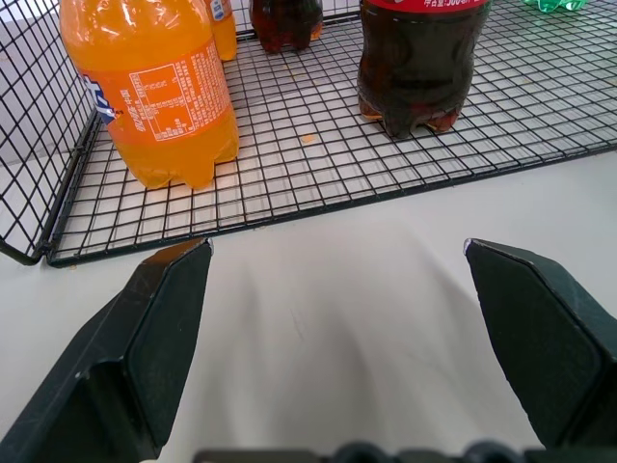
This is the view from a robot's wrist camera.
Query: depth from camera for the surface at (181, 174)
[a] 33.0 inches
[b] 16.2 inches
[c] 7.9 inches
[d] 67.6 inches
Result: c
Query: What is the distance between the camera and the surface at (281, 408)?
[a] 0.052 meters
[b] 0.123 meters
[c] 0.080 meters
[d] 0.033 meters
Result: b
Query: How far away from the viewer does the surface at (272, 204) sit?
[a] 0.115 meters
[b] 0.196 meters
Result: b
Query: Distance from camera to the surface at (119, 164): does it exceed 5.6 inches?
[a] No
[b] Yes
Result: b
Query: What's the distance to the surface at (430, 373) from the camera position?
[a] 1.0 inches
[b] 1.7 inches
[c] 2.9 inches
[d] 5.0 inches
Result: d
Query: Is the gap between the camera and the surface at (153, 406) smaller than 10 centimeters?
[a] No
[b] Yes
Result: b
